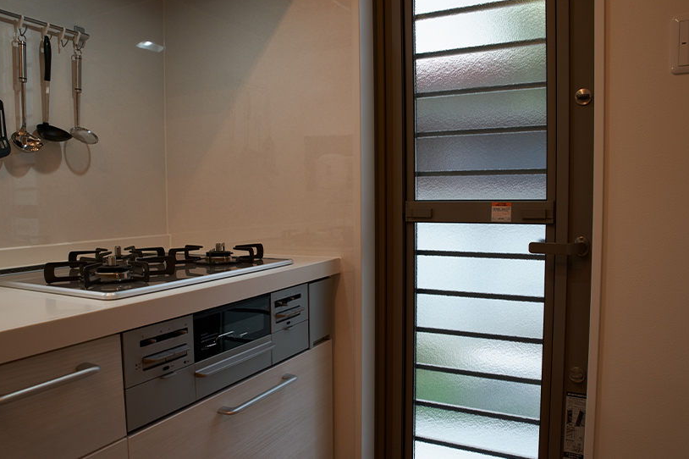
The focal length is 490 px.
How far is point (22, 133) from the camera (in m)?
1.420
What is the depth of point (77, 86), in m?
1.581
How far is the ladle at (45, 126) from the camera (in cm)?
147.6
